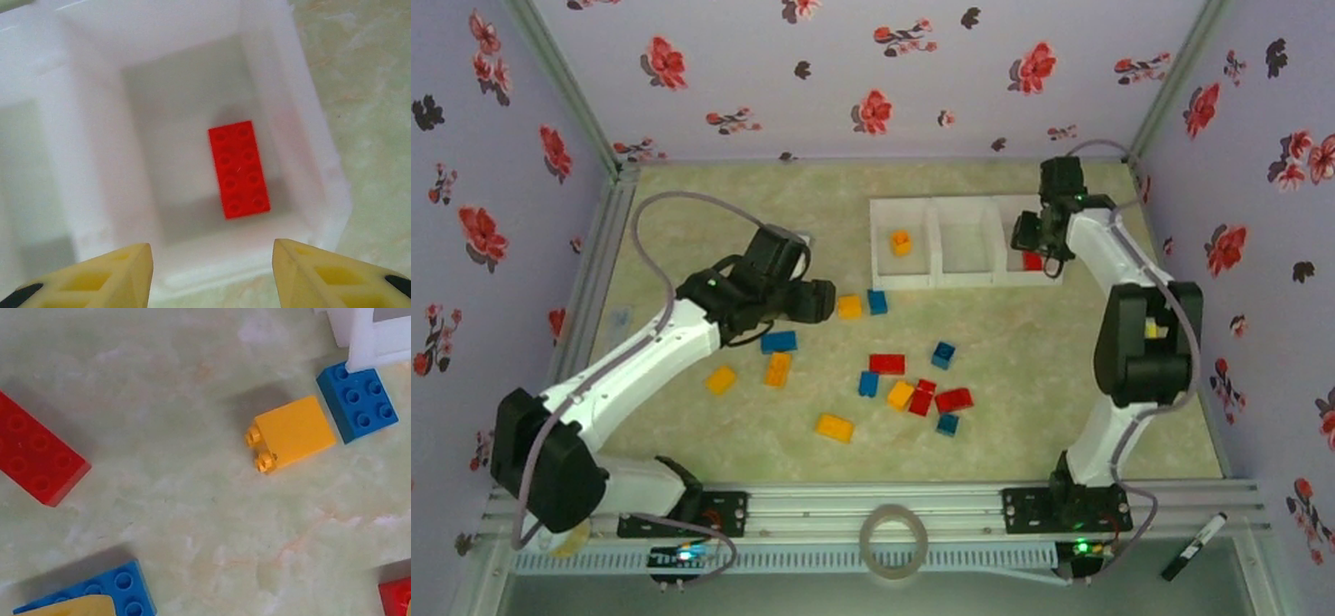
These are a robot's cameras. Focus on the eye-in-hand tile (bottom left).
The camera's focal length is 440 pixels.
With respect to the fingers, the long red lego @ (x=21, y=444) is located on the left.
The distance separating the blue square lego @ (x=358, y=402) from the fingertips is 193 millimeters.
Right now, the orange-yellow lego @ (x=289, y=435) is 159 millimeters from the gripper tips.
The depth of the long red lego @ (x=21, y=444) is 234 millimeters.
